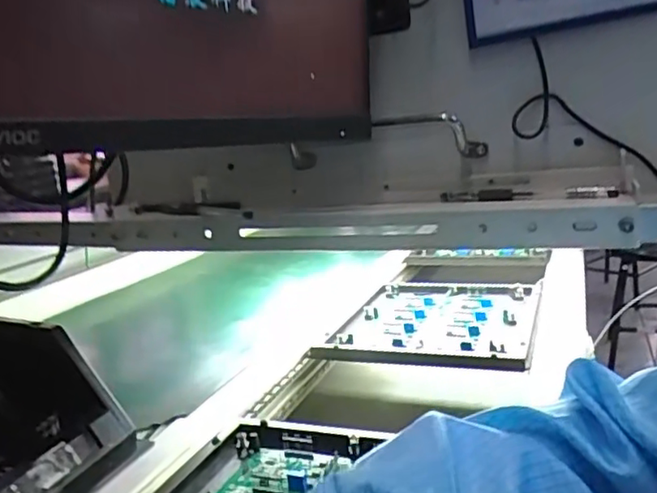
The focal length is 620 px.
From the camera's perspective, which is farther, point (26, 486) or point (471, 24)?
point (471, 24)

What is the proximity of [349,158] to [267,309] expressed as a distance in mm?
374

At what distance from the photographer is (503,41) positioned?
0.525 m

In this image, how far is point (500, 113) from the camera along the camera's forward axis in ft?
1.773

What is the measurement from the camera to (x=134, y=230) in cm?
65.2

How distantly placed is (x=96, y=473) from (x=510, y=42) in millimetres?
460

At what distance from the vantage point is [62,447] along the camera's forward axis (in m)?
0.397

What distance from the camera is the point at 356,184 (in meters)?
0.618

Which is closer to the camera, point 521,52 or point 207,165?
point 521,52

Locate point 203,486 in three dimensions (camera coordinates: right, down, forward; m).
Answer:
(-0.092, 0.177, 0.456)

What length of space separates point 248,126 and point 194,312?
485 millimetres

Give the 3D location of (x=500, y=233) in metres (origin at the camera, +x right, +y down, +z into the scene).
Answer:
(0.143, -0.011, 0.515)

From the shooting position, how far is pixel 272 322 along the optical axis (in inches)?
35.94

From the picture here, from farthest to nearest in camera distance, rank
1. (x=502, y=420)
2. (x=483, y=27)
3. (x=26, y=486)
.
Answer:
(x=483, y=27) → (x=26, y=486) → (x=502, y=420)

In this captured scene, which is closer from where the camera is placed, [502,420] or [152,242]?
[502,420]

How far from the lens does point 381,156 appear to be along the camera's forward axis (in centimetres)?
58.1

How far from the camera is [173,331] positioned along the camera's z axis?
866 millimetres

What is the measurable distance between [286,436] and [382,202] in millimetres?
235

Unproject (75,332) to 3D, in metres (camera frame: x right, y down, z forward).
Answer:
(-0.335, 0.114, 0.818)

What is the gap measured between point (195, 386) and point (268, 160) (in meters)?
0.408

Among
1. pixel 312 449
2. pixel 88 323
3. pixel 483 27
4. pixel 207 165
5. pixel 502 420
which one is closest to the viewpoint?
pixel 502 420

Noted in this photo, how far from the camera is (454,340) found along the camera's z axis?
68.5 cm

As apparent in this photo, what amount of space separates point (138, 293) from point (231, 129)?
0.505m
